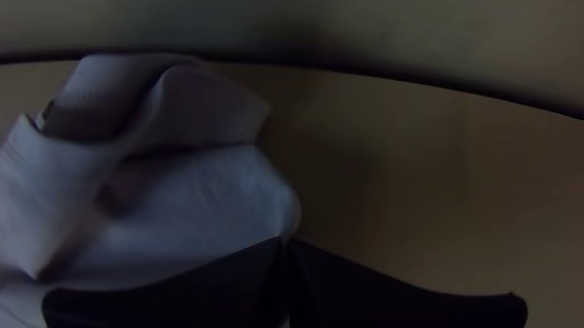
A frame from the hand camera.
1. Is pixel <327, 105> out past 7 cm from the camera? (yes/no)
yes
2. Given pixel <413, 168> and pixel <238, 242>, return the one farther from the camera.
pixel <413, 168>
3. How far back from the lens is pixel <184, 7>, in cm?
About 13.7 cm.
